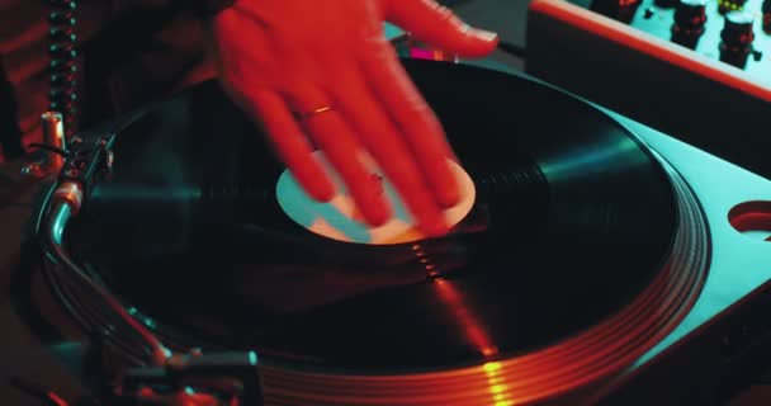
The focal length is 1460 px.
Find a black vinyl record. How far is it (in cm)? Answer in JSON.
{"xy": [382, 300], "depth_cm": 68.5}
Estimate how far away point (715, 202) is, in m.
0.753
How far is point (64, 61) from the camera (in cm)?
79.2
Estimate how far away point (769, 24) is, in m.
0.883
